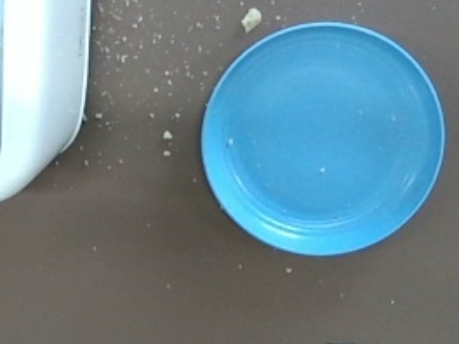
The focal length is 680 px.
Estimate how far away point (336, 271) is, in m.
0.599
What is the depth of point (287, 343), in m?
0.617
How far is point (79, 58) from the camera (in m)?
0.529
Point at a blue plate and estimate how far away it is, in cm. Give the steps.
Location: (322, 139)
Edges: (202, 138), (444, 138)
Size in pixels = 444 - 202 = 242 px
Actual size ≈ 19.7 cm
Depth = focal length · actual size / size in pixels = 680 · 19.7 / 242 = 55.4 cm
